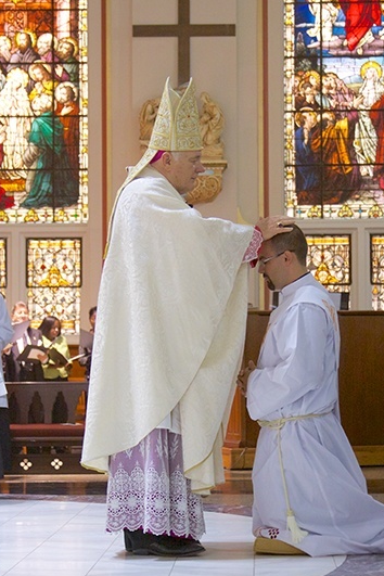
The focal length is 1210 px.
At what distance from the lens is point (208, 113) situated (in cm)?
1346

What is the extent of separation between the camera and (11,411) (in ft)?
35.9

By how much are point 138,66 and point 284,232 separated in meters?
8.81

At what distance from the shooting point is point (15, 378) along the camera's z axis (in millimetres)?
11778

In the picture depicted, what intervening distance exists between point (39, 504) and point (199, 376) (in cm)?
244

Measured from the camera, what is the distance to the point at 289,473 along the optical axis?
5002 millimetres

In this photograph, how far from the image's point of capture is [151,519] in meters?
4.90

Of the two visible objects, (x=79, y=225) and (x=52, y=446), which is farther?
(x=79, y=225)

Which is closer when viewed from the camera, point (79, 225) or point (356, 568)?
point (356, 568)

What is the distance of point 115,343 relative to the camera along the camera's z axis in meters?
5.14

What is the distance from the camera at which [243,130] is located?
1385 centimetres

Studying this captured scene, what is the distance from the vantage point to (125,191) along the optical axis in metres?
5.26

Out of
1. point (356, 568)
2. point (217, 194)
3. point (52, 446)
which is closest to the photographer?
point (356, 568)

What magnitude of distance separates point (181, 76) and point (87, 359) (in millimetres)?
3644

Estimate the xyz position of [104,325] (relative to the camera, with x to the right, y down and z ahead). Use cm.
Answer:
(-37, 16, 515)

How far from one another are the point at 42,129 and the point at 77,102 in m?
0.53

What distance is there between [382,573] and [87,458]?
133 centimetres

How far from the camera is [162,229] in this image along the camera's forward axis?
510cm

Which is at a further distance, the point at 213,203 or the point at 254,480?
the point at 213,203

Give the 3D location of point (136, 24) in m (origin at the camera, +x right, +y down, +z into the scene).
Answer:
(-0.63, -2.96, 13.66)

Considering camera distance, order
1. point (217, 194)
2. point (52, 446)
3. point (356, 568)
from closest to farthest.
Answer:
point (356, 568), point (52, 446), point (217, 194)

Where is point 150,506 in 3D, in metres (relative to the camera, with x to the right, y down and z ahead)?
(-0.17, 0.88, 4.91)

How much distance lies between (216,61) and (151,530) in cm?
940
